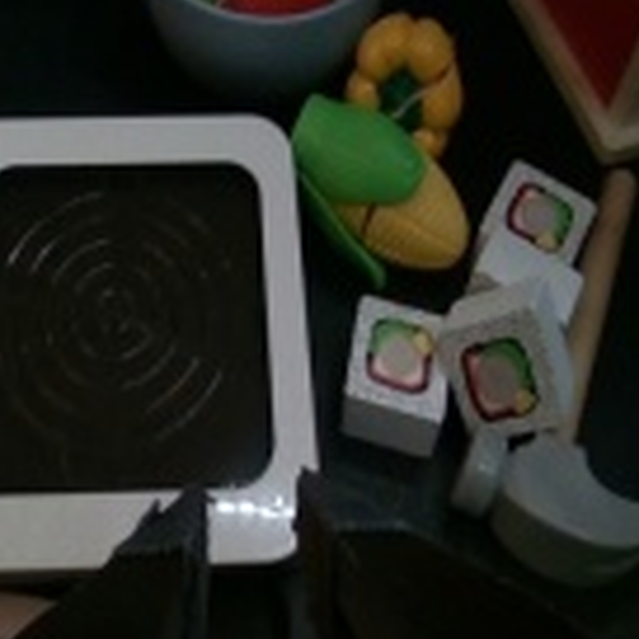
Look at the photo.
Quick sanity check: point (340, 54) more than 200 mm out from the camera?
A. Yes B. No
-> A
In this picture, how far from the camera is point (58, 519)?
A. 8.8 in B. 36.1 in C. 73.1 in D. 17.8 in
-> A
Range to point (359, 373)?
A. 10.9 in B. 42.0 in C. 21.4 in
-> A
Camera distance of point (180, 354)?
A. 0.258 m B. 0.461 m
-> A
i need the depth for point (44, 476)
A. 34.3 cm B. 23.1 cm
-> B
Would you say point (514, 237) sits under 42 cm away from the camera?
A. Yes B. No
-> A
